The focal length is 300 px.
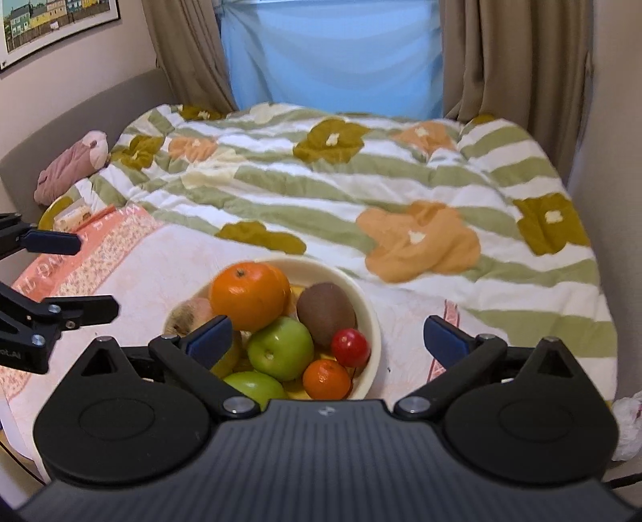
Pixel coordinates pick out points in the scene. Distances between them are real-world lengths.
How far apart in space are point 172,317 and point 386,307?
207mm

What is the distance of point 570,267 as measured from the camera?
444 millimetres

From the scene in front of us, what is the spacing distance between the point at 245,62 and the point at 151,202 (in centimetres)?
100.2

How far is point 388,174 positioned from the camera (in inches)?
29.33

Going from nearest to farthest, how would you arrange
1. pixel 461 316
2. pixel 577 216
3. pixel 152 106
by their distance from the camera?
pixel 461 316 < pixel 577 216 < pixel 152 106

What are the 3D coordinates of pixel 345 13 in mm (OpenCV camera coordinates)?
(95, -1080, 1057)

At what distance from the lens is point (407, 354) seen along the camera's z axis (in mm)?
255

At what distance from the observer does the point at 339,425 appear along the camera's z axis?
0.170 ft

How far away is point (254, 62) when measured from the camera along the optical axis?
137.3 centimetres

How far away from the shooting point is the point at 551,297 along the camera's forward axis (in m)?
0.420

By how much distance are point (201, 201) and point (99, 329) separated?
617mm

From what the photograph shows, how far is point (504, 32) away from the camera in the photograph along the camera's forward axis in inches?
26.66

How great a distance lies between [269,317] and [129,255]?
1.082 ft

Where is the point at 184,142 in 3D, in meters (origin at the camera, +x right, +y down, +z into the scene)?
(-0.576, -0.438, 1.078)

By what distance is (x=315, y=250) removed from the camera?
0.624 metres

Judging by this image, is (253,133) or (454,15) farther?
(253,133)

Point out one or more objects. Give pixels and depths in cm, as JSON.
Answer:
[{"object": "bed", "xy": [400, 168], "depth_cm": 74.0}]

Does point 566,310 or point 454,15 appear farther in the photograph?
point 454,15
